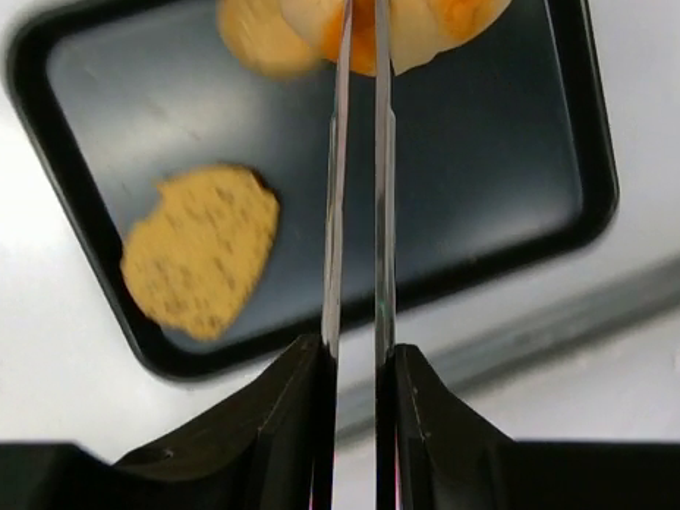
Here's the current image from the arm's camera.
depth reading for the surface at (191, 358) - 0.40 m.
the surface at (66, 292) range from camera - 0.38 m.
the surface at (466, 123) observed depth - 0.38 m.
